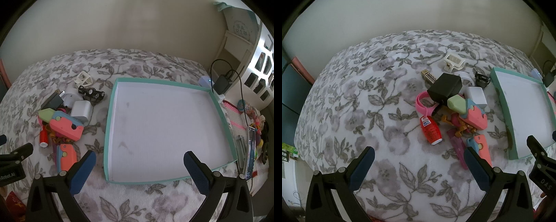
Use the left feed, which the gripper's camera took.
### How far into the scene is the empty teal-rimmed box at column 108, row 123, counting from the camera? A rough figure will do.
18 centimetres

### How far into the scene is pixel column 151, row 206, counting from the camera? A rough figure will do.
14 centimetres

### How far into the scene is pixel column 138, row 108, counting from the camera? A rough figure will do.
23 centimetres

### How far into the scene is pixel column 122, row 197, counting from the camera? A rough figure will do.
14 centimetres

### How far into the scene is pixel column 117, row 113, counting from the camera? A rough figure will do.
22 centimetres

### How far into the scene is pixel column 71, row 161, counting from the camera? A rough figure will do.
14 centimetres

